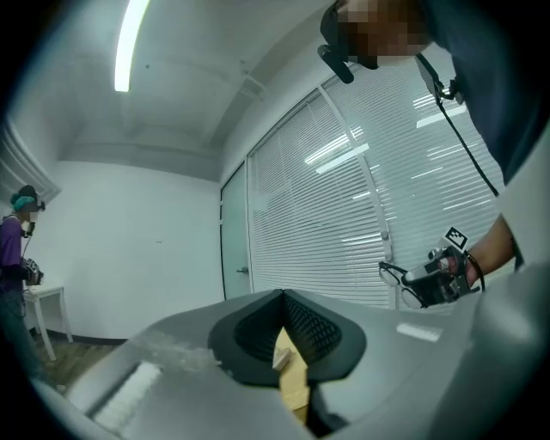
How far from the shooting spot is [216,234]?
195.6 cm

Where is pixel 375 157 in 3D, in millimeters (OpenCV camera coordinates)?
(499, -322, 527)

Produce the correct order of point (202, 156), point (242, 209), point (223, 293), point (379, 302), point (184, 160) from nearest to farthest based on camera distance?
point (379, 302) < point (242, 209) < point (223, 293) < point (184, 160) < point (202, 156)

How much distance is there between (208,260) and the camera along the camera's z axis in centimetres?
176.3

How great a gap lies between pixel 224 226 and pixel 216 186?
0.809 meters

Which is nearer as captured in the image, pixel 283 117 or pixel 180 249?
pixel 283 117

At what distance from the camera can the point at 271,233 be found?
107.2cm

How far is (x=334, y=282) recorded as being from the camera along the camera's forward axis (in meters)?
0.655

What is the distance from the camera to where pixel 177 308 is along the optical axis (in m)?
1.288

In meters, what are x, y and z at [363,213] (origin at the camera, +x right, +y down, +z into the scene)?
(0.426, -0.037, 0.580)

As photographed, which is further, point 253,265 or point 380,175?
point 253,265

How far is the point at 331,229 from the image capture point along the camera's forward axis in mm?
706

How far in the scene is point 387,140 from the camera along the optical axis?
1.567ft

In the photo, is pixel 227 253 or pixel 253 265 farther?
pixel 227 253

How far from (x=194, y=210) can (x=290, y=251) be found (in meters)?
1.697

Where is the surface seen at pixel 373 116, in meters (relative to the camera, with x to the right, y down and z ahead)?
(0.538, -0.589, 0.510)

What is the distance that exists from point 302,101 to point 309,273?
4.482 ft

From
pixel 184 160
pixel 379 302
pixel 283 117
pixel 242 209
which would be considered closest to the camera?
pixel 379 302

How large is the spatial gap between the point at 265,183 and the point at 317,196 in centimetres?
58.7

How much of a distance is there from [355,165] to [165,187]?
234.9 centimetres

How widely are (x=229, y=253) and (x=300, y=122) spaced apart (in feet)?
5.695

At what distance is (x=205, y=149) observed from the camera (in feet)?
7.468

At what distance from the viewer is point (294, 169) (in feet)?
3.097
